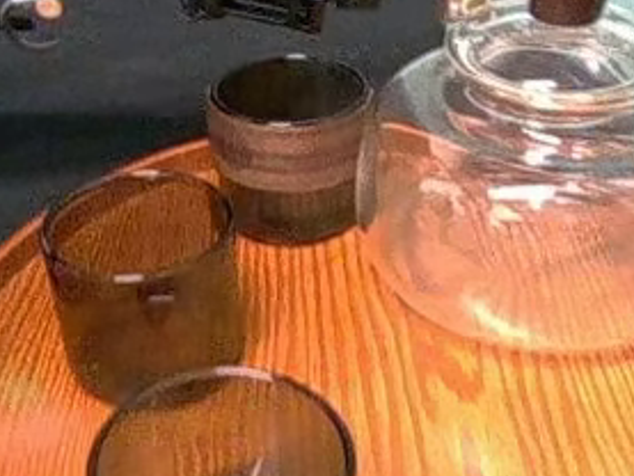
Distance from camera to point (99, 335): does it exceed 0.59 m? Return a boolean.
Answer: false
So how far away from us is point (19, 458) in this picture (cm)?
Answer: 29.1 cm
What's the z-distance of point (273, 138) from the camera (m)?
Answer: 0.361 m
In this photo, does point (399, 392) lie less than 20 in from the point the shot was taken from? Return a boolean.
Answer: true
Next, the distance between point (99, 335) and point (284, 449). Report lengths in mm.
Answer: 81 mm
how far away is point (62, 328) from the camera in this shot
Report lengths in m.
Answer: 0.306 m
